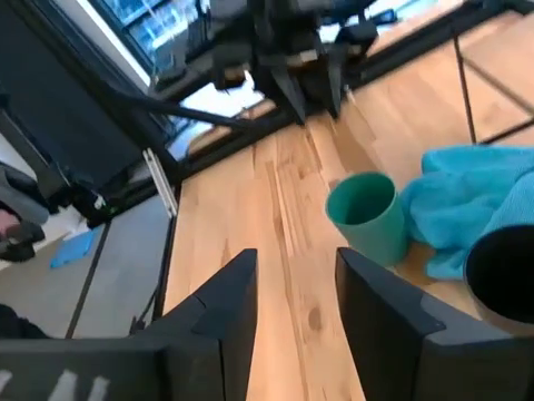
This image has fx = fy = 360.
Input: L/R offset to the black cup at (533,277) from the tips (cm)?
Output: About 19.6 centimetres right.
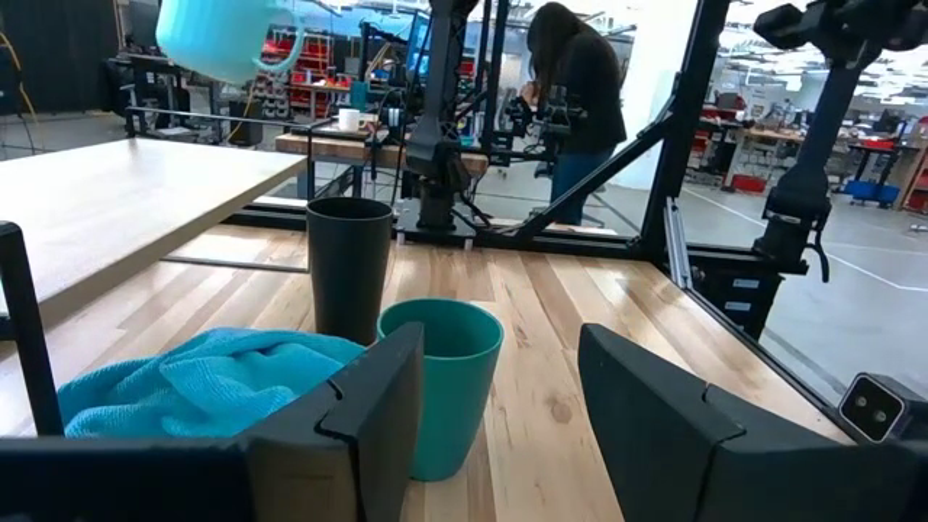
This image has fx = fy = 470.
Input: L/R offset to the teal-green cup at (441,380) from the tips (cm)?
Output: About 2.5 centimetres left.
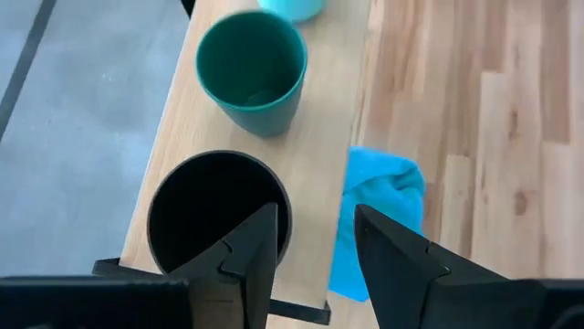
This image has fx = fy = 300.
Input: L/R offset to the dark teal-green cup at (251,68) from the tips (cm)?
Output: About 5.0 centimetres left.
